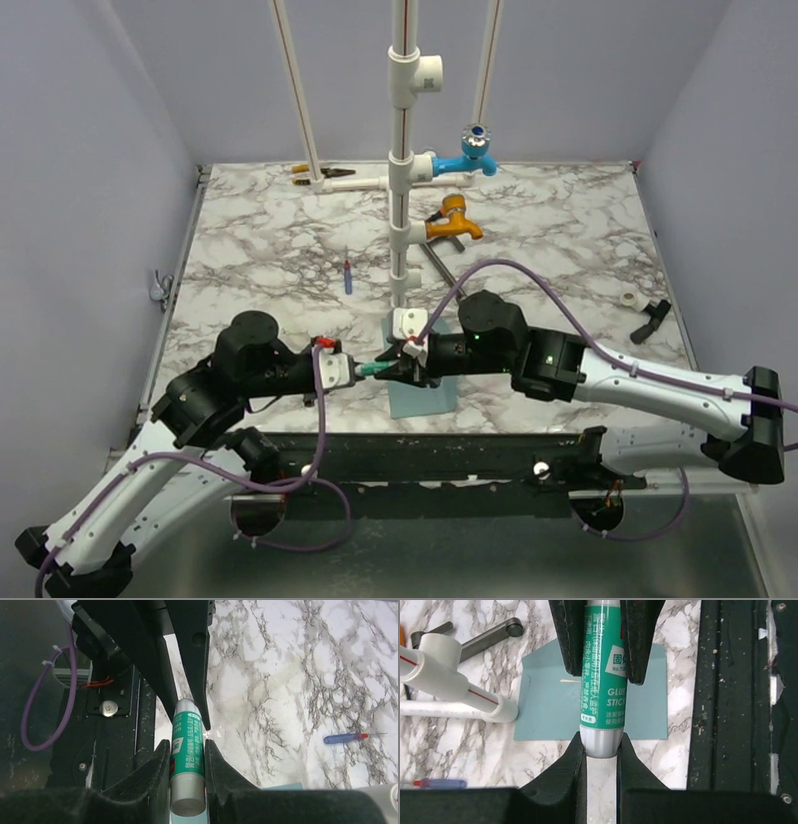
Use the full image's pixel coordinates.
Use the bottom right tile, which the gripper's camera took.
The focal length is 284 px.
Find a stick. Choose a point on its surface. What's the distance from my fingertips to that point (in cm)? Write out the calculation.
Where the fingertips would meet: at (604, 739), depth ≈ 14.9 cm
Stick: at (600, 739), depth ≈ 11.6 cm
Forward = object depth − fingertip depth = 11.6 − 14.9 = -3.3 cm
Right of the fingertips ≈ 0.0 cm
Down from the fingertips ≈ -0.4 cm
Straight-line distance = √(forward² + right² + down²) = √((-3.3)² + 0.0² + (-0.4)²) = 3.3 cm
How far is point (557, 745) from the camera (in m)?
0.390
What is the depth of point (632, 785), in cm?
8.2
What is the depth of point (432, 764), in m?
0.431
